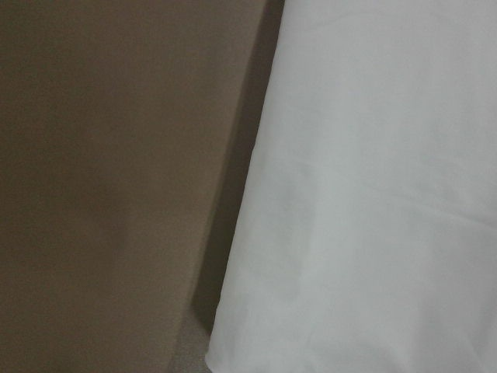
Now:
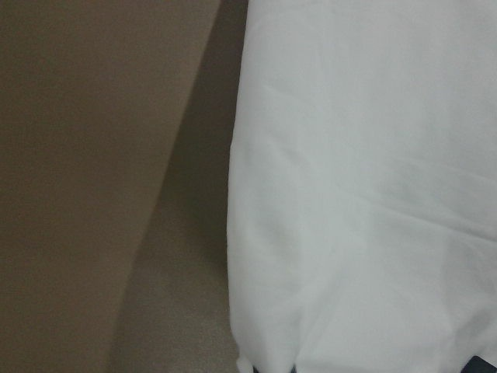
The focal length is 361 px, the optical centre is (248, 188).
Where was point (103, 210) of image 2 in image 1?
[137, 192]
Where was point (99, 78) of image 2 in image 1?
[137, 59]
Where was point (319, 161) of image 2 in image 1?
[350, 150]
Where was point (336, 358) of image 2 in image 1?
[359, 347]
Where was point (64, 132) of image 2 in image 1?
[101, 112]
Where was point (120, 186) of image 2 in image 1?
[154, 168]
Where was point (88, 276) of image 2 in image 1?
[120, 257]
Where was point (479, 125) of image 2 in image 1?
out of view
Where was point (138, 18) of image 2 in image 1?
out of view
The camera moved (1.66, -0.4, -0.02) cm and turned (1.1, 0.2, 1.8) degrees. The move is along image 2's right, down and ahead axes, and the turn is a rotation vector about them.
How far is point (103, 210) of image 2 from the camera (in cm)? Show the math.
Match in image 1: (137, 192)
Lens distortion: small
Corrected for the turn = (137, 192) rotated by (-1.1, -0.2, -1.8) degrees = (136, 202)
Shift in x = 136 − 103 = 33 px
Pixels from centre = 136 − 248 = -112 px
Depth = (focal length × move right − pixels from centre × move ahead) / shift = (361 × 1.66 − (-112) × (-0.02)) / 33 = (599.26 − 2.24) / 33 = 597.02 / 33 = 18.1 cm
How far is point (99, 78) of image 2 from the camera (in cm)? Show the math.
Match in image 1: (137, 59)
Lens distortion: small
Corrected for the turn = (137, 59) rotated by (-1.1, -0.2, -1.8) degrees = (132, 70)
Shift in x = 132 − 99 = 33 px
Pixels from centre = 132 − 248 = -116 px
Depth = (focal length × move right − pixels from centre × move ahead) / shift = (361 × 1.66 − (-116) × (-0.02)) / 33 = (599.26 − 2.32) / 33 = 596.94 / 33 = 18.1 cm
